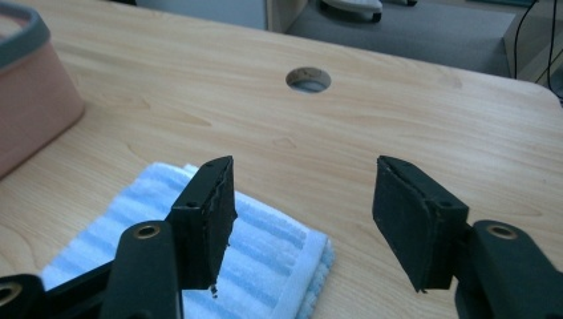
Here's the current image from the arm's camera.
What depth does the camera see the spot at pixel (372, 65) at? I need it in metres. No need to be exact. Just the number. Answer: 0.33
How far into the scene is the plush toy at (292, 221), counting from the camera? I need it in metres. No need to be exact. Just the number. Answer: No plush toy visible
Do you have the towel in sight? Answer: Yes
